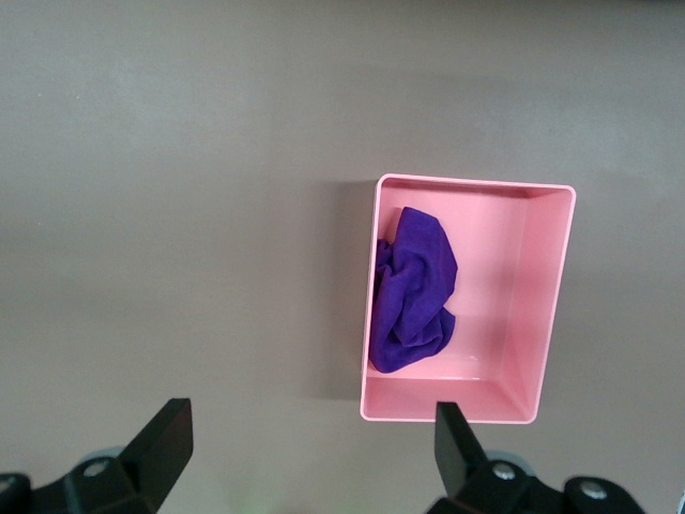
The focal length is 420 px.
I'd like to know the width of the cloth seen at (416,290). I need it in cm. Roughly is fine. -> 11 centimetres
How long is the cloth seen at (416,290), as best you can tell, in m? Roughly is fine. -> 0.23 metres
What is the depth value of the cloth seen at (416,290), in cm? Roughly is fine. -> 58 centimetres
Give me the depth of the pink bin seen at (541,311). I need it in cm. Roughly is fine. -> 55 centimetres
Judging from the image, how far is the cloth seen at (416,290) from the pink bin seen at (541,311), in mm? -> 165 millimetres
